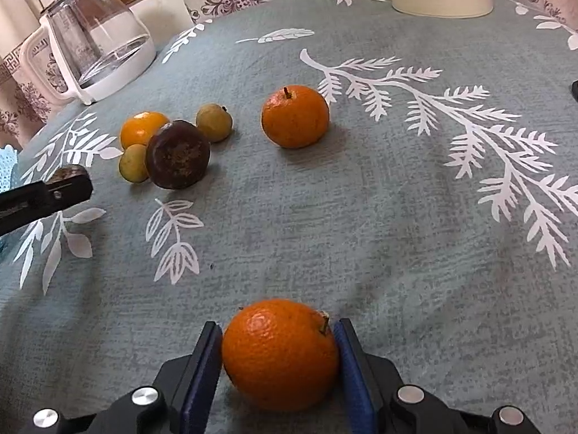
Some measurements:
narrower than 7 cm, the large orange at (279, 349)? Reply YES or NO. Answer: YES
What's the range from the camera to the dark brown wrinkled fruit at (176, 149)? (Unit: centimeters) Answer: 19.9 cm.
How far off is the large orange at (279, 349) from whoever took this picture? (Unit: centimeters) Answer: It's roughly 9.4 cm from the lens.
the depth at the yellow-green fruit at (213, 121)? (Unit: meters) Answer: Maybe 0.224 m.
